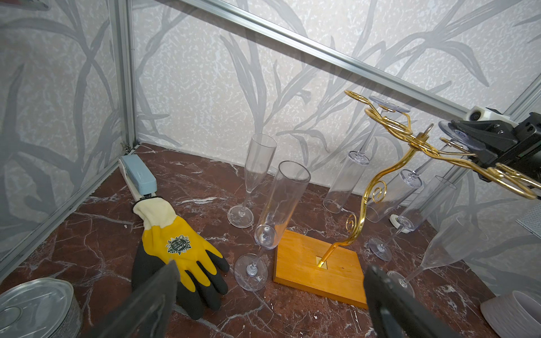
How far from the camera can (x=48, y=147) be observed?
358 mm

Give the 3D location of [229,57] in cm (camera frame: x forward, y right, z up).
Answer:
(52.4, -11.1, 28.6)

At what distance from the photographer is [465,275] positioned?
23.29 inches

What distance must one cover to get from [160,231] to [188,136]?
1.175 feet

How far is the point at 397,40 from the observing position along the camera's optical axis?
0.535 meters

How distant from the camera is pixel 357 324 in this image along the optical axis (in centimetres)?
36.9

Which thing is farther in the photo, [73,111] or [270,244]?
[73,111]

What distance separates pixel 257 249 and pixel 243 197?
15.5 centimetres

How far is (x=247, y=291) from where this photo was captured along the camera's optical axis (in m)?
0.353

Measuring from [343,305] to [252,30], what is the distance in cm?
62.6

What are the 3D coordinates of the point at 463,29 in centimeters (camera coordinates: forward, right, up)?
(53.1, 54.6, 36.5)

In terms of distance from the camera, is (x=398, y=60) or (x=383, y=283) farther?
(x=398, y=60)

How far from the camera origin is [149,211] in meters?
0.368

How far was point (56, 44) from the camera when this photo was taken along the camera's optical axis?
1.096 feet

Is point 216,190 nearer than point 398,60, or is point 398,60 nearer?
point 216,190

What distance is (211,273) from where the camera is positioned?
0.329m

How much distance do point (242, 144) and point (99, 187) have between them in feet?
1.287
